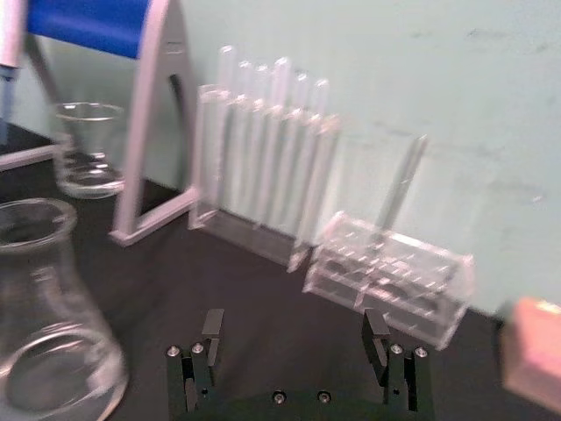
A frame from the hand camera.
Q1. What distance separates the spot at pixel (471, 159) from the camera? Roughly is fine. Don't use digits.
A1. Thirty-six centimetres.

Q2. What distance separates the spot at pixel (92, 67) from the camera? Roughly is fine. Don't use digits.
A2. Fifty-six centimetres.

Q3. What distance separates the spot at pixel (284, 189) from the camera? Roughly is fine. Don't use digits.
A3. Forty-seven centimetres.

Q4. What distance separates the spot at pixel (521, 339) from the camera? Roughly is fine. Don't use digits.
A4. Thirty-two centimetres.

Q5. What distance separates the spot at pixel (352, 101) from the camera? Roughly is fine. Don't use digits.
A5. Thirty-nine centimetres.

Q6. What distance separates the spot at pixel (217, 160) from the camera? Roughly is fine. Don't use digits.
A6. Forty-six centimetres.

